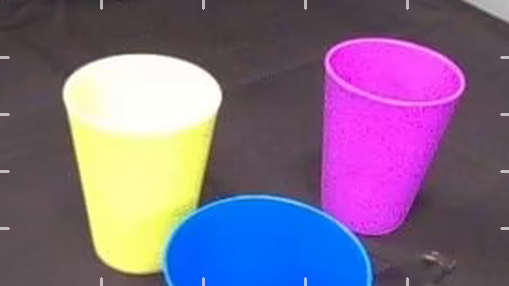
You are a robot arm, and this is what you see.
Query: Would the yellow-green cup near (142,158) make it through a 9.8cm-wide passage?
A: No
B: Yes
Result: B
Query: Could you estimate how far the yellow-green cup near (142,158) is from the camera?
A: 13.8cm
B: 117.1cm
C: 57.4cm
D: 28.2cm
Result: D
